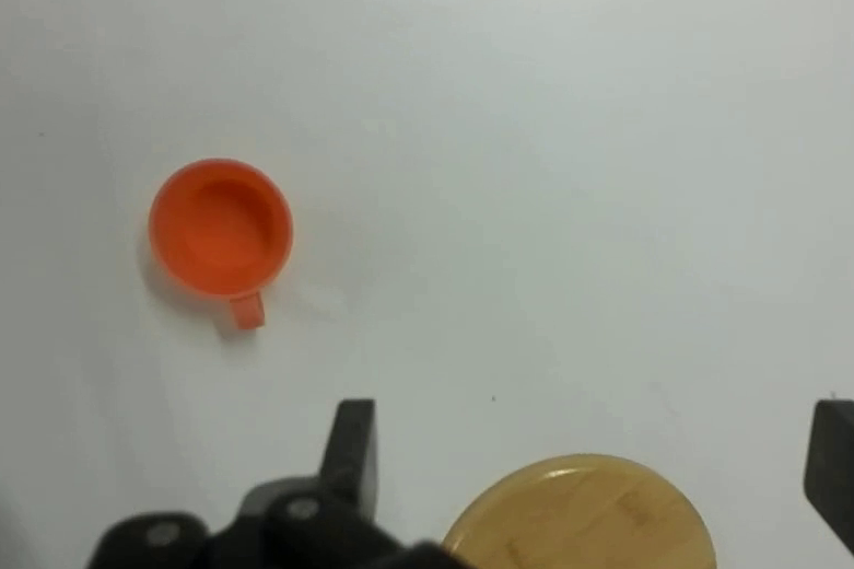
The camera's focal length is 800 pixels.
**Question:** Can you estimate how wide the cup actually is?
A: 48 cm B: 6 cm C: 24 cm D: 12 cm
**Answer:** B

**Question:** Estimate the camera's range to the cup.
A: 22 cm B: 36 cm C: 60 cm D: 13 cm
**Answer:** B

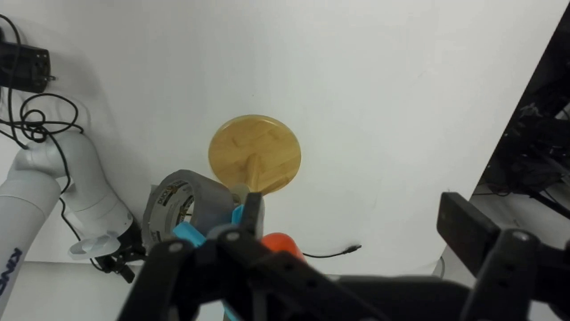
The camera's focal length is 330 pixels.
**Question:** Can you estimate how wide the wooden stand actually is?
A: 41 cm B: 16 cm C: 26 cm
**Answer:** B

**Question:** Estimate the camera's range to the wooden stand.
A: 21 cm B: 57 cm C: 35 cm
**Answer:** B

